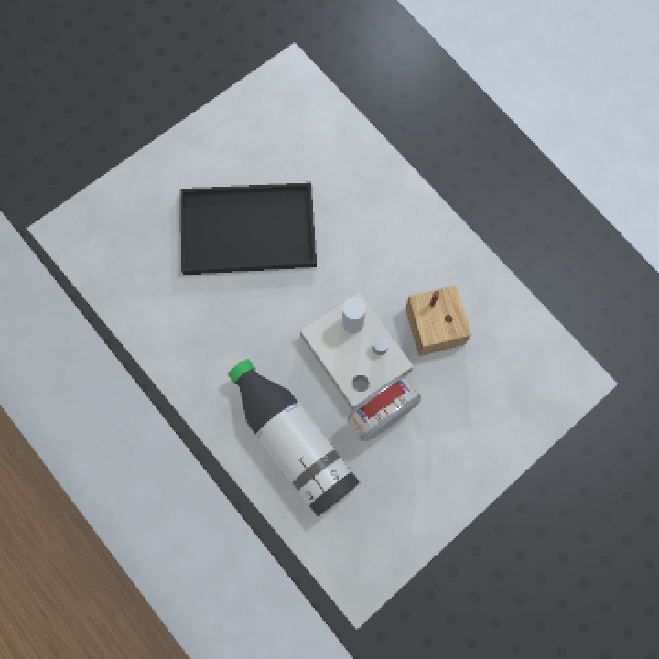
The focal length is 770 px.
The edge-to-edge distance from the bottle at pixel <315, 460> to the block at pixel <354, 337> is 46 mm.
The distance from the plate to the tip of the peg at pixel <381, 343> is 21 mm.
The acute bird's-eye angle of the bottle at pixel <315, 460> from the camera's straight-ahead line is 36°.
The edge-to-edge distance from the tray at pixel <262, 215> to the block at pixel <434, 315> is 121 mm.
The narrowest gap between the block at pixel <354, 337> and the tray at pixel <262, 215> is 63 mm.
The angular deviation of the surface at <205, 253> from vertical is 90°.
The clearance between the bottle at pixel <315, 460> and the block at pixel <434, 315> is 151 mm.
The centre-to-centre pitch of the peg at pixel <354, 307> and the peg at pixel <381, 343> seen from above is 44 mm.
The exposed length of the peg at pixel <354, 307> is 63 mm.
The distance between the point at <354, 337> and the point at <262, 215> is 204 mm.
